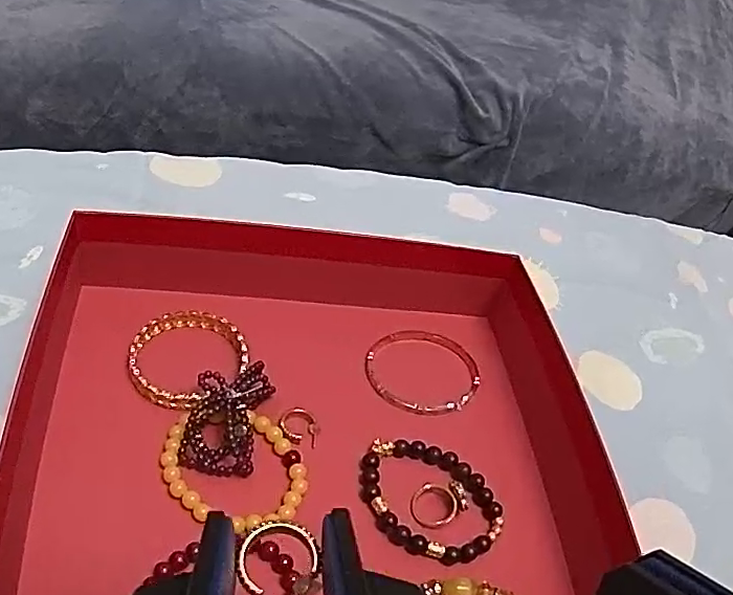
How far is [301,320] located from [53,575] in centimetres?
18.5

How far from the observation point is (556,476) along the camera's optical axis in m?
0.289

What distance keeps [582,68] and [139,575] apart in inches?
40.65

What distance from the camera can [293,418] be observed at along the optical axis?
294 millimetres

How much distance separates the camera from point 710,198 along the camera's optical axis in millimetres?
1093

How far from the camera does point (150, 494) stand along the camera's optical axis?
244 millimetres

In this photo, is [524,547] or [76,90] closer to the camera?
[524,547]

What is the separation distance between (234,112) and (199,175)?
0.424 metres

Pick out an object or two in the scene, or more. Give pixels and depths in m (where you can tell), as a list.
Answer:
- gold open ring (275,548)
- red tray (24,436): 0.218 m

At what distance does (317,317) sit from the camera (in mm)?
346

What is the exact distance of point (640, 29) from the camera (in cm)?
110.9

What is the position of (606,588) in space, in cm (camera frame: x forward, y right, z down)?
(13.4, 5.9, 6.6)

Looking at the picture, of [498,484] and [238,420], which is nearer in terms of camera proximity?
[238,420]

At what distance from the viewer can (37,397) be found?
0.234 meters

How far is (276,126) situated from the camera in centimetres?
84.6

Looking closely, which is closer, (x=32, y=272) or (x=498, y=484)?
(x=498, y=484)

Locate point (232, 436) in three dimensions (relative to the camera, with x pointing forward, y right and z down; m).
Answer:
(0.267, -0.057, 0.059)
